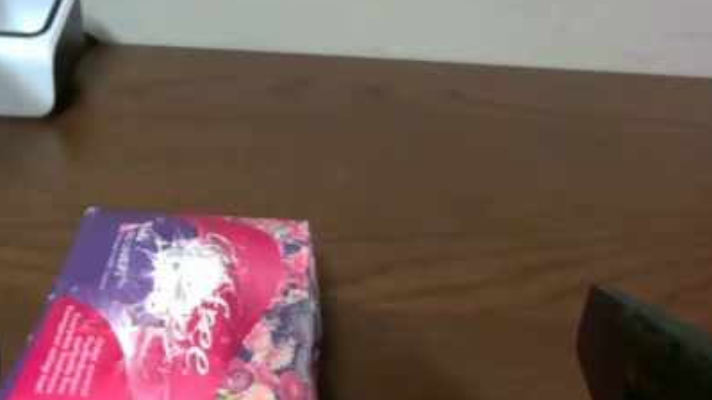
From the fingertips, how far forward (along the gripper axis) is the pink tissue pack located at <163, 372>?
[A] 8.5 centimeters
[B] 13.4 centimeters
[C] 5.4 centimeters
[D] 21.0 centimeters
[A] 8.5 centimeters
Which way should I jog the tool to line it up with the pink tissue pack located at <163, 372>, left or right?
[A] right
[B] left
[B] left
